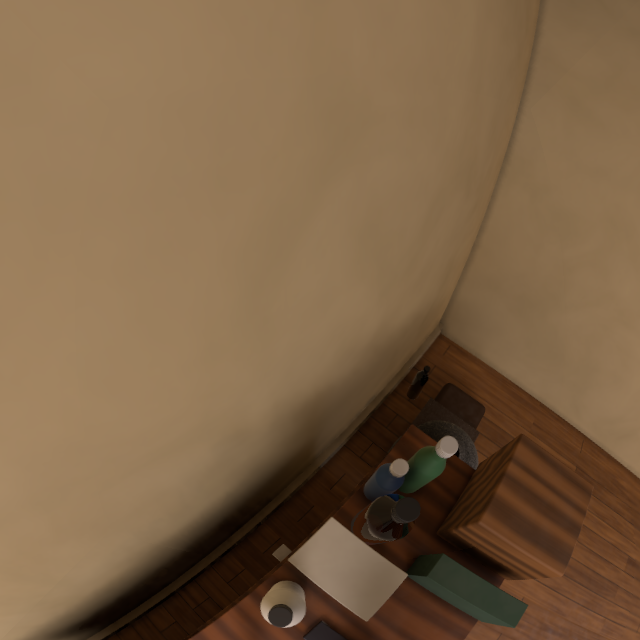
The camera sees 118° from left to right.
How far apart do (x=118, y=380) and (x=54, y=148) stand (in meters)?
0.247

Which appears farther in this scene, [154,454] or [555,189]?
[555,189]

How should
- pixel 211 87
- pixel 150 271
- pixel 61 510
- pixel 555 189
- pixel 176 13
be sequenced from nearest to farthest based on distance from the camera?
pixel 176 13 → pixel 211 87 → pixel 150 271 → pixel 61 510 → pixel 555 189

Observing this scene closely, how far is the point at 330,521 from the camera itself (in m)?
0.415

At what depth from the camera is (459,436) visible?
1.246m

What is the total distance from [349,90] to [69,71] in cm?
31.0

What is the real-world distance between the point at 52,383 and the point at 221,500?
0.682 meters

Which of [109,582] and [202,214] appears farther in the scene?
[109,582]

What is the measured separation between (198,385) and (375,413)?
52.75 inches

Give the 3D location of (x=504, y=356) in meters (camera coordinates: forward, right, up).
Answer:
(1.723, 1.164, -0.230)

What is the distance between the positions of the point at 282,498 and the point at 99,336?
120.9 centimetres

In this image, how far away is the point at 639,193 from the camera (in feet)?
2.416

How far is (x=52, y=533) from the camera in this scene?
28.1 cm

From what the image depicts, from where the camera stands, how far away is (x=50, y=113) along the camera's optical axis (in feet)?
0.390

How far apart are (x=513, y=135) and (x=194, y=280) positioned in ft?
4.860

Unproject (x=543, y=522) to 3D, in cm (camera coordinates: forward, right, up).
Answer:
(35.0, 37.6, -34.0)

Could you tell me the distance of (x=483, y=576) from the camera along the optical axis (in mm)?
422

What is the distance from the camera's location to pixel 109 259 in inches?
8.77

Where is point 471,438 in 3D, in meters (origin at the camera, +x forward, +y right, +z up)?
(1.279, 0.714, -0.559)

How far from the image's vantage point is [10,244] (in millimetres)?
142

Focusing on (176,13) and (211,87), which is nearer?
(176,13)

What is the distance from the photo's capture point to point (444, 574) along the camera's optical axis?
355 mm

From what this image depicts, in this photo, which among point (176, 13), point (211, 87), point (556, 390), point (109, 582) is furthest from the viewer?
point (556, 390)
